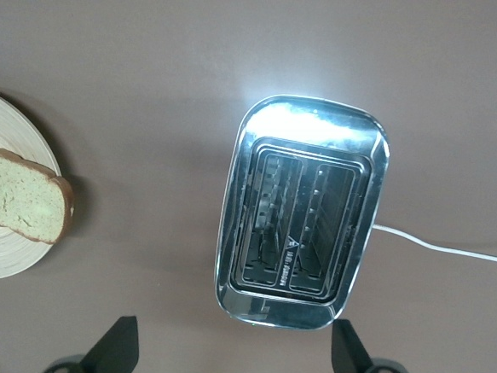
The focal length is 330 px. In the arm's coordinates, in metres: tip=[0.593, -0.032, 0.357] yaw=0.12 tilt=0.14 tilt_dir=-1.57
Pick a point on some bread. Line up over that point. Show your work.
Bread: at (31, 200)
Going straight down, the gripper lands at: (250, 220)
Gap right in the picture ~ -0.319 m
Gap up in the picture ~ -0.007 m, ignoring height (the point only appears above the landing spot because of the viewpoint)
Picture right, in the arm's axes = (cos(yaw), sin(yaw)) = (cos(0.12), sin(0.12)) = (0.993, 0.120)
Picture up, in the arm's axes = (-sin(yaw), cos(yaw)) = (-0.120, 0.993)
Move = gap right * picture right + gap up * picture up = -0.319 * (0.993, 0.120) + (-0.007) * (-0.120, 0.993) = (-0.316, -0.045) m
Target = tip + move = (0.593, -0.032) + (-0.316, -0.045) = (0.277, -0.077) m
Distance to move = sqrt((-0.316)**2 + (-0.045)**2) = 0.319 m
Lined up before the move (within 0.02 m)? 0.319 >= 0.02, so no
